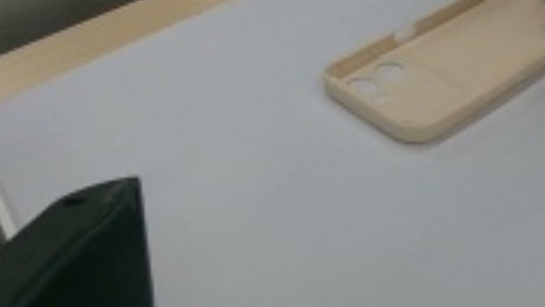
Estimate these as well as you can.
**How far off is the case @ (465, 55) from whoever took this picture in cm? Write numbers in words.**
Thirty-eight centimetres.

**how far between the case @ (465, 55) and the spot at pixel (305, 281)
Measure in cm. Write numbers in words.**
Eighteen centimetres.

**How far is the spot at pixel (37, 200) from where the picture was taken in cm? Write numbers in words.**
Thirty-three centimetres.

**How far is the spot at pixel (404, 43) from me, looking through this camera in cm? Write numbers in words.**
Thirty-nine centimetres.

**If you measured from the camera, how much farther would the spot at pixel (516, 82) be than the spot at pixel (305, 281) in cm? Write numbers in words.**
Seven centimetres.

